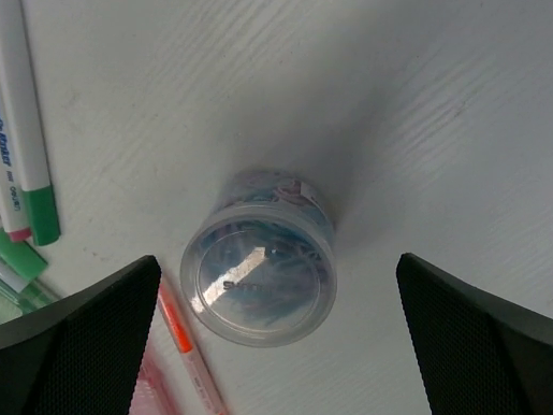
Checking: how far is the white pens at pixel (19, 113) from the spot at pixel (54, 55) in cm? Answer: 3.1 centimeters
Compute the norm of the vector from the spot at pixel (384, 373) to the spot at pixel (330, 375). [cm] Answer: 3.0 centimeters
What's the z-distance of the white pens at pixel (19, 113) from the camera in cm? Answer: 19.0 centimeters
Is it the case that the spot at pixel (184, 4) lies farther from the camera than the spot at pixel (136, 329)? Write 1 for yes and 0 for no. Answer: 1
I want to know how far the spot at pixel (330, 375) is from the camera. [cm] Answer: 23.7 centimeters
